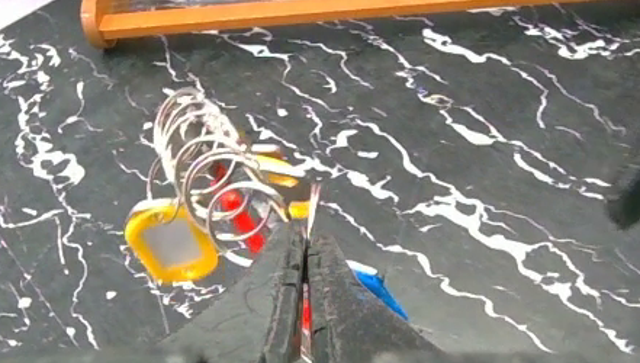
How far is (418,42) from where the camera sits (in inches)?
17.21

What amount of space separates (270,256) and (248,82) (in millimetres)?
323

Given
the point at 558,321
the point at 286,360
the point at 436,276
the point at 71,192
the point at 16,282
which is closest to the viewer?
the point at 286,360

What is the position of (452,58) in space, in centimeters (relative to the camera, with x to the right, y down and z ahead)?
(8.9, -8.3, 42.3)

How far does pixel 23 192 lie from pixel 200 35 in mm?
171

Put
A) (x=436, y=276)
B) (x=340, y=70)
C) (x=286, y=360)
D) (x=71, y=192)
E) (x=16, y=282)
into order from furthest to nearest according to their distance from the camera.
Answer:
(x=340, y=70)
(x=71, y=192)
(x=16, y=282)
(x=436, y=276)
(x=286, y=360)

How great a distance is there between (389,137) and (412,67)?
65 millimetres

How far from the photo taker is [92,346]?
1.050ft

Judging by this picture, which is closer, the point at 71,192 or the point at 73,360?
the point at 73,360

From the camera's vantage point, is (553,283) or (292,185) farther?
(292,185)

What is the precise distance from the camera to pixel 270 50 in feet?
1.48

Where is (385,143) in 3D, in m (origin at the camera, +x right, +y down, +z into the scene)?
(0.040, -0.024, 0.383)

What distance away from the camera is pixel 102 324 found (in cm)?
32.7

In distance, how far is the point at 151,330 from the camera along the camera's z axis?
1.056 ft

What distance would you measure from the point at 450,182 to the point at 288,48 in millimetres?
164

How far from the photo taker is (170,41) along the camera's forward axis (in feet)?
1.54

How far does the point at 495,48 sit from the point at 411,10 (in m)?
0.06

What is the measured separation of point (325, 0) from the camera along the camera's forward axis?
0.44 m

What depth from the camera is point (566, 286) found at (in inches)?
12.21

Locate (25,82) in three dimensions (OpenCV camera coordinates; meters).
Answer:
(-0.220, -0.074, 0.462)

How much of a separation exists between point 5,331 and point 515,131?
0.31 metres

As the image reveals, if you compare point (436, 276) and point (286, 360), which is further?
point (436, 276)

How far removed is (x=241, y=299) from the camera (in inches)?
3.83
